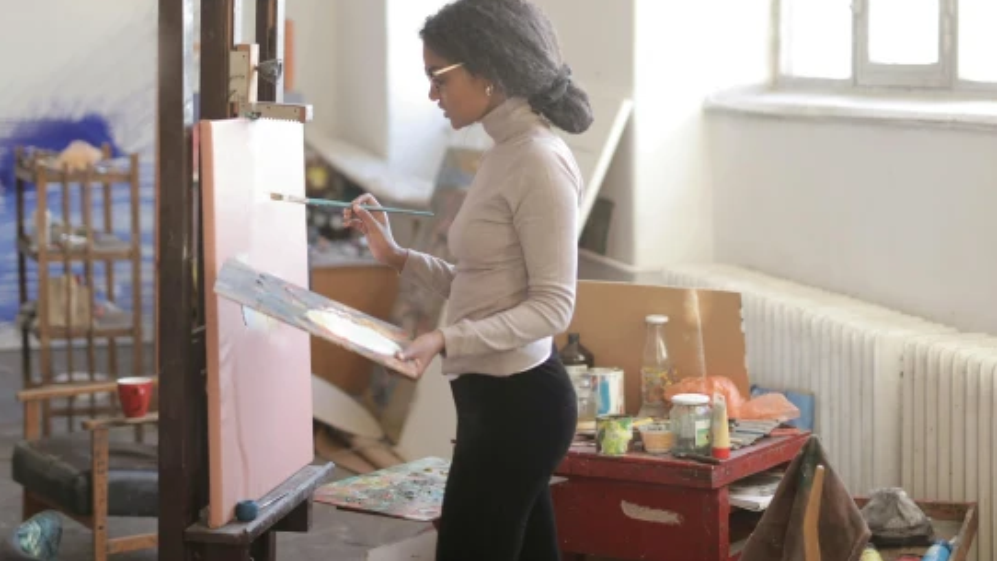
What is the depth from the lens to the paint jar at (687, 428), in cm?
359.2
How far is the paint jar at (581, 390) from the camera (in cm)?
402.3
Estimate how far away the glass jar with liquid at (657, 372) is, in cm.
421.5
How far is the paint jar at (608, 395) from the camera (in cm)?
404.7
